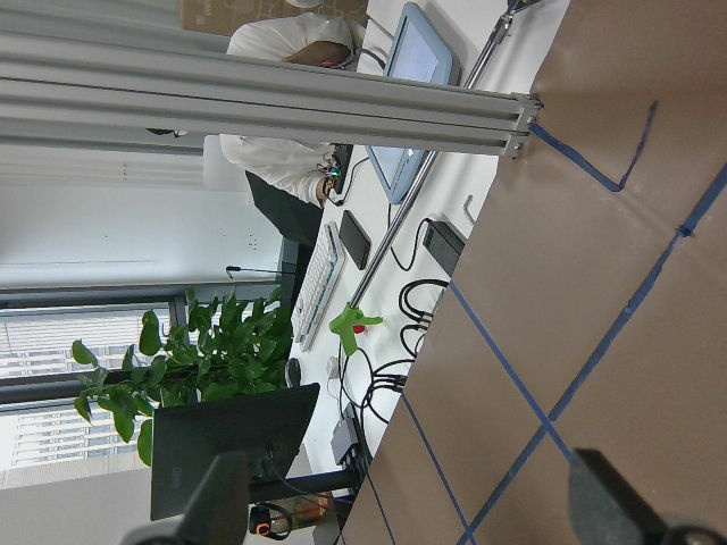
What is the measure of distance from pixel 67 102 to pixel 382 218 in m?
0.74

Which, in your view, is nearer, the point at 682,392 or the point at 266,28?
the point at 682,392

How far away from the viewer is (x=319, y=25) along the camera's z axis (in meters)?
1.44

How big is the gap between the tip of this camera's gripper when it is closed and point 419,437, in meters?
0.70

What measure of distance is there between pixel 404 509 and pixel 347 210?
0.67 meters

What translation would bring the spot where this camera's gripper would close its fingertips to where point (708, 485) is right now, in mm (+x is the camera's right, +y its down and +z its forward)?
(256, 109, 250)

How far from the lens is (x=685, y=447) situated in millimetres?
428

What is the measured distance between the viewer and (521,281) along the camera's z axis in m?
0.60

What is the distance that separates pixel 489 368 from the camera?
2.175 feet

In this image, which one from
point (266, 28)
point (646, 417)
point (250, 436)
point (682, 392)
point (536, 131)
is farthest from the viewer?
point (266, 28)

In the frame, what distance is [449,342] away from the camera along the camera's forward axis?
743 millimetres

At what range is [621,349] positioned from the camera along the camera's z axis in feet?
1.58

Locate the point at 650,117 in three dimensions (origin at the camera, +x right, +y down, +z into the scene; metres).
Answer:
(0.242, -0.132, 0.448)

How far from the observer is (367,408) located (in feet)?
3.72

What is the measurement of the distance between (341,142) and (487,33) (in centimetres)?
39.4

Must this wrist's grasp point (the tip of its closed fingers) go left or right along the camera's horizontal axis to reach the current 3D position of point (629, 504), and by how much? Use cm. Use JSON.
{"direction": "right", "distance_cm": 4.5}

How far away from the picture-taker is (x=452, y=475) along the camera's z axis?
29.30 inches

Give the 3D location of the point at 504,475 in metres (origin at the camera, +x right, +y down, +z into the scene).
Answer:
(0.168, 0.246, 0.641)

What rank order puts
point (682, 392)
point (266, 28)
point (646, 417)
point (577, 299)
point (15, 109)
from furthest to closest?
point (266, 28)
point (577, 299)
point (646, 417)
point (682, 392)
point (15, 109)

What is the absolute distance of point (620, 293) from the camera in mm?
481

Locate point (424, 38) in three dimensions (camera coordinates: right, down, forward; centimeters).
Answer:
(9.5, -38.2, 86.0)

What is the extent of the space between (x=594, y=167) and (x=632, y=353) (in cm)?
17.7

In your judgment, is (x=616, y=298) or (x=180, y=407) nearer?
(x=616, y=298)

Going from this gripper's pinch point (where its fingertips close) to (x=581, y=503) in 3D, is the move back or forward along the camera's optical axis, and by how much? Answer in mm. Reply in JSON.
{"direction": "back", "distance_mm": 24}

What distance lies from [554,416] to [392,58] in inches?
27.45

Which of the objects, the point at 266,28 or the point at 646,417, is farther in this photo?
the point at 266,28

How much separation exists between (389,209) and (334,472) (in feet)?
1.99
